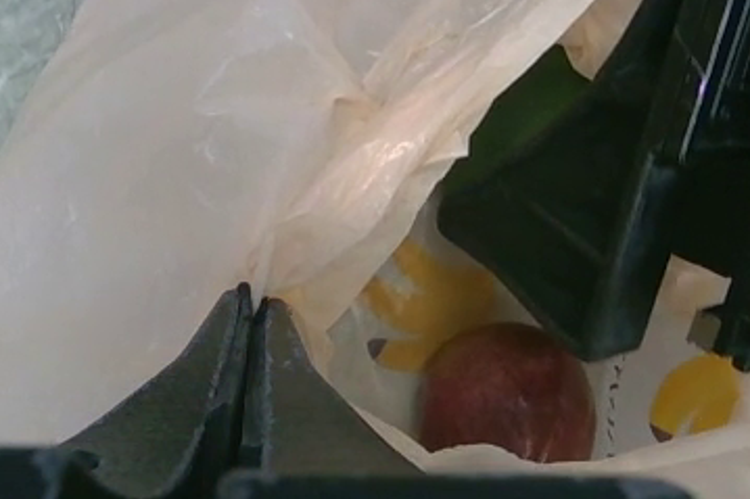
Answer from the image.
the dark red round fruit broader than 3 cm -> yes
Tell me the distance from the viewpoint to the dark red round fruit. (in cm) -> Approximately 26.0 cm.
